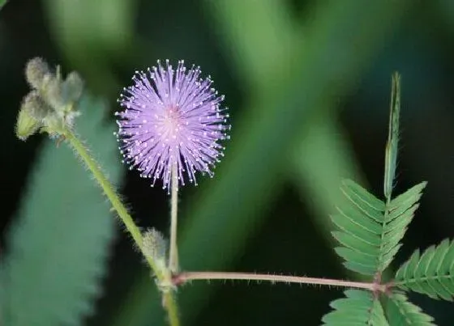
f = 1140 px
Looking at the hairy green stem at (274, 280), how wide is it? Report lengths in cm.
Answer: 0.1 cm
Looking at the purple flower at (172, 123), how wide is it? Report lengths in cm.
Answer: 1.8 cm
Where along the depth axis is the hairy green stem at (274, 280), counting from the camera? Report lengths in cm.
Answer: 18.4 cm
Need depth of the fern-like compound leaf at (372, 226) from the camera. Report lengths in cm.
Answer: 17.6 cm
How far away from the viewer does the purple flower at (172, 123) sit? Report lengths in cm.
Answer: 18.2 cm
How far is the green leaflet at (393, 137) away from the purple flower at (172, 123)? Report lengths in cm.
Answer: 3.6 cm
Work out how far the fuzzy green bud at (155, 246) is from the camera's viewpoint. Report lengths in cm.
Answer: 18.5 cm
